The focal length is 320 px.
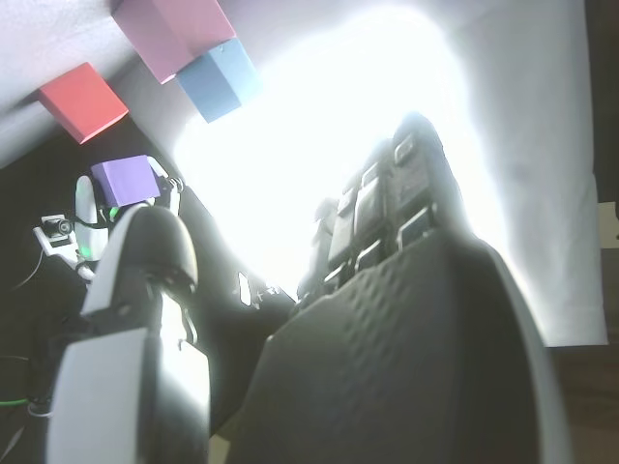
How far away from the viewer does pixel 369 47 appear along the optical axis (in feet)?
1.247

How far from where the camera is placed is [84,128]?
348 millimetres

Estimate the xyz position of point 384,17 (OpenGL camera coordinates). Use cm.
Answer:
(6.0, 25.7, -35.5)

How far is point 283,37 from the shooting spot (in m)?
0.397

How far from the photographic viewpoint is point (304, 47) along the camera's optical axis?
1.313 ft

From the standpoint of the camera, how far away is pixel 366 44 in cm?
37.9

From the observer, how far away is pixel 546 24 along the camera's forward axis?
12.61 inches

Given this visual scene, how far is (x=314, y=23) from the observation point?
377 millimetres

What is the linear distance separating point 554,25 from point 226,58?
0.328m

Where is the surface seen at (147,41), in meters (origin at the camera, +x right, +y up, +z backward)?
(-0.155, 0.174, -0.265)

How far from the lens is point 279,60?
1.382 ft

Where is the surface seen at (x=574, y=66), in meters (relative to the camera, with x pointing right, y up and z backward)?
(0.261, 0.195, -0.336)

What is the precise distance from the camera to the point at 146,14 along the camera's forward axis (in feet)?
0.811
